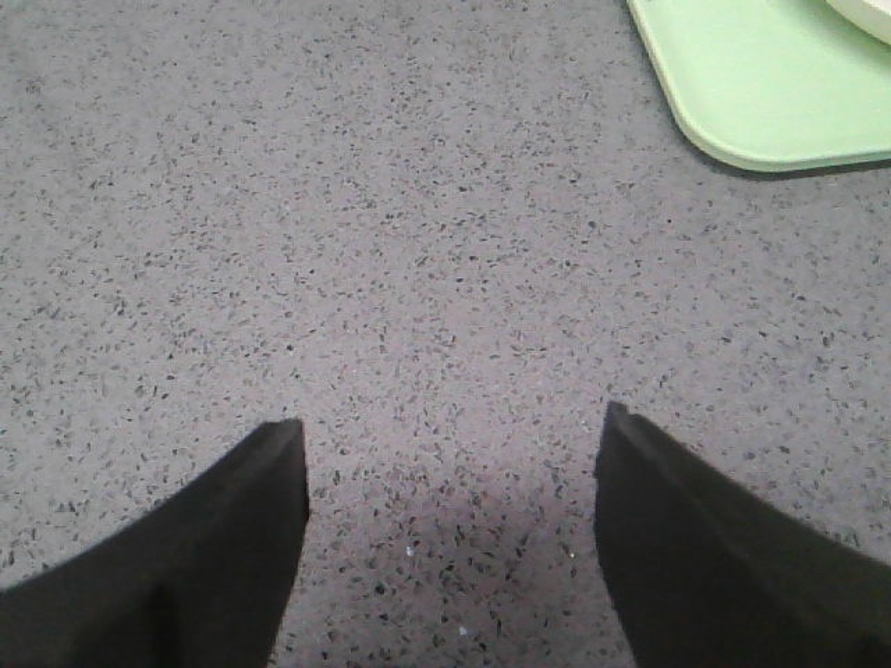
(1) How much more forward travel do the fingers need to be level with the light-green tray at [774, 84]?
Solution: 216 mm
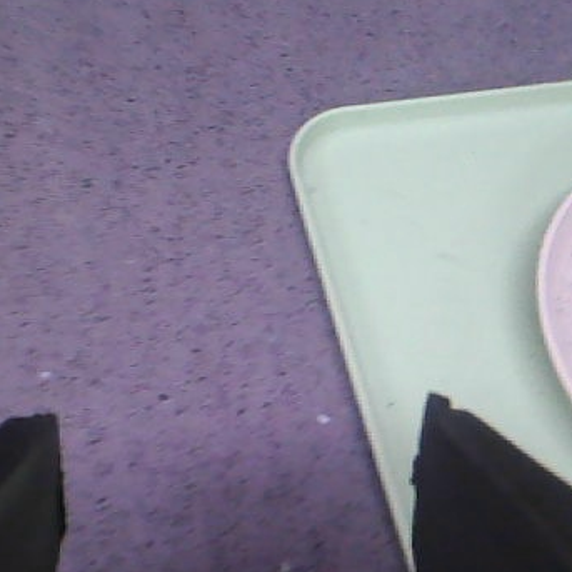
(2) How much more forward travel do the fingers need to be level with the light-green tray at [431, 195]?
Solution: 269 mm
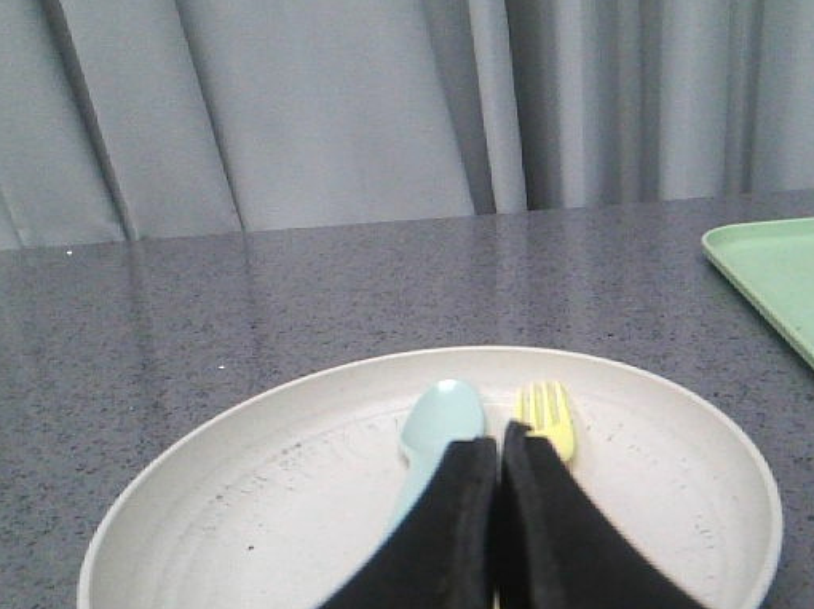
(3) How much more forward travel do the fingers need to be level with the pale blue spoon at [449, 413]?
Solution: 182 mm
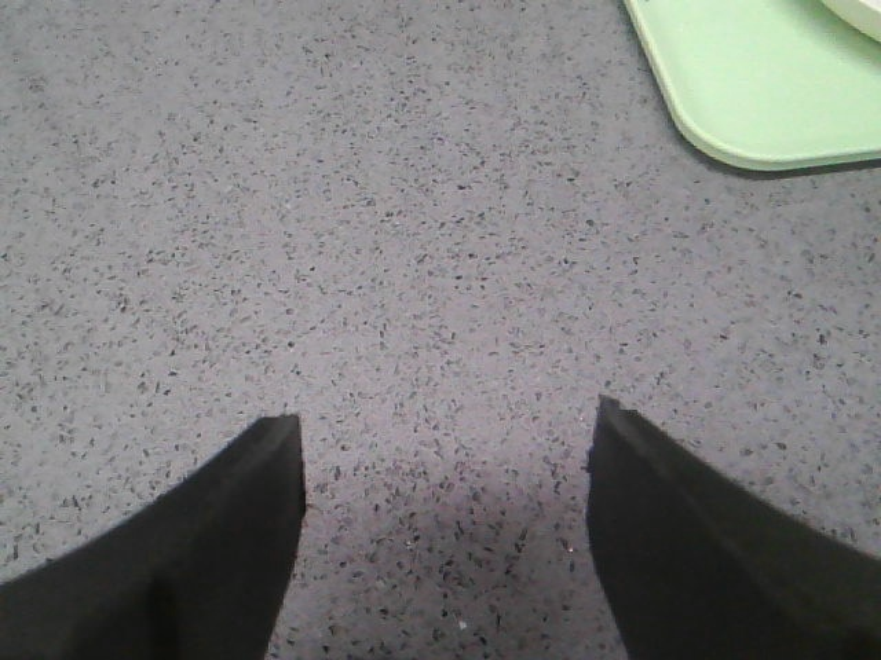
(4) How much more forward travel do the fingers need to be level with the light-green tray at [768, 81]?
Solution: 216 mm
